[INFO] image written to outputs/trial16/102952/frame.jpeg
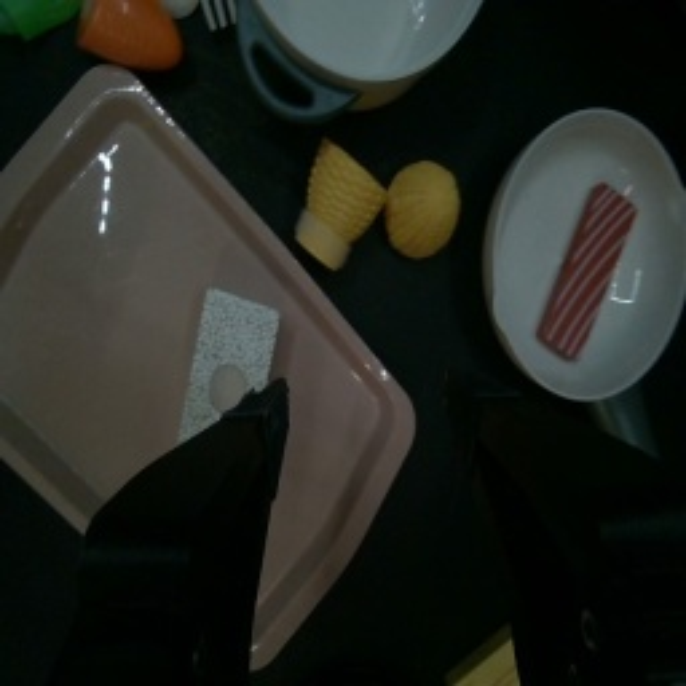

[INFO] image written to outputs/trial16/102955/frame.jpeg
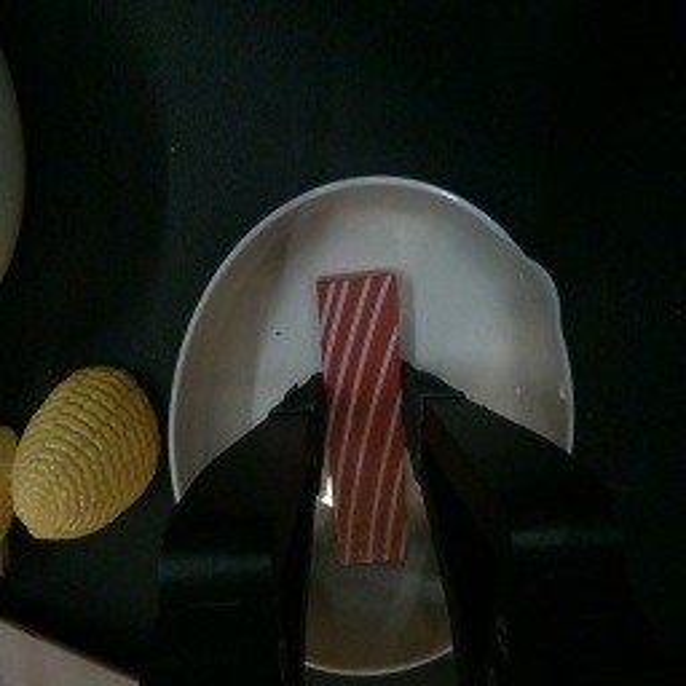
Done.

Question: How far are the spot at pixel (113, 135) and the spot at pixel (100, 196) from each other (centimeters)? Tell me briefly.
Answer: roughly 1.3 cm

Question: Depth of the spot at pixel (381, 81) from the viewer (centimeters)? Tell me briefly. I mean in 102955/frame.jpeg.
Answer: I'd estimate 10.8 cm.

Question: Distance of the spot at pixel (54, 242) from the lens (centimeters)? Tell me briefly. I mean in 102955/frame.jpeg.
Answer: Estimated at 11.4 cm.

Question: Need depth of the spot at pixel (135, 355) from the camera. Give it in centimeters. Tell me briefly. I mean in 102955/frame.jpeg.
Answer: About 12.0 cm from the camera.

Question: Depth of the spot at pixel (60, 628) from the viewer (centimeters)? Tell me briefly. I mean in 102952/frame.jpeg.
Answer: Estimated at 23.8 cm.

